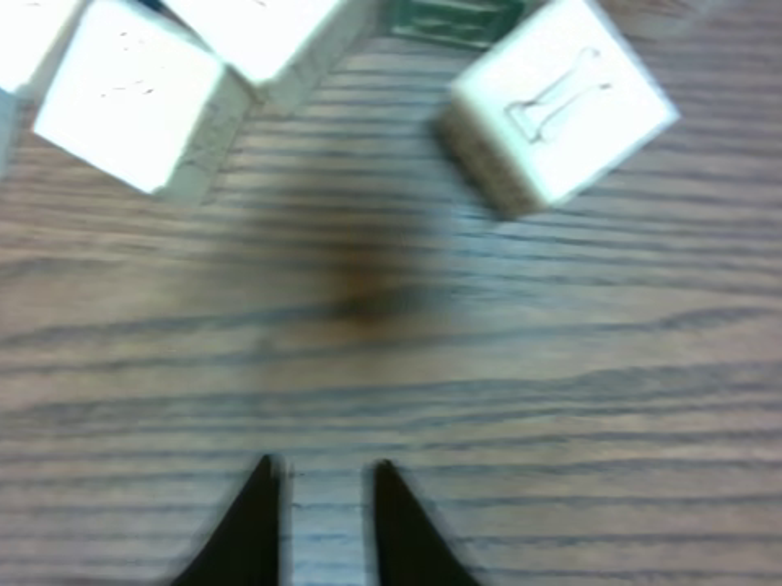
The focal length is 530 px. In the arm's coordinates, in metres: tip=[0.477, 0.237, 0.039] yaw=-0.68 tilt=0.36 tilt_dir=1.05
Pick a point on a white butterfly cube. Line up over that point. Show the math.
White butterfly cube: at (145, 104)
Going straight down, the gripper lands at: (352, 413)
Error right in the picture: about -0.039 m
Error up in the picture: about 0.071 m
Picture right, in the arm's axes = (cos(yaw), sin(yaw)) = (cos(-0.68), sin(-0.68)) = (0.778, -0.629)
Picture up, in the arm's axes = (-sin(yaw), cos(yaw)) = (0.629, 0.778)
Move = error right * picture right + error up * picture up = -0.039 * (0.778, -0.629) + 0.071 * (0.629, 0.778) = (0.014, 0.080) m
New position = tip + move = (0.477, 0.237) + (0.014, 0.080) = (0.491, 0.317) m
Length of the move = sqrt(0.014^2 + 0.080^2) = 0.081 m
Lined up before moving (within 0.02 m)? 0.081 >= 0.02, so no
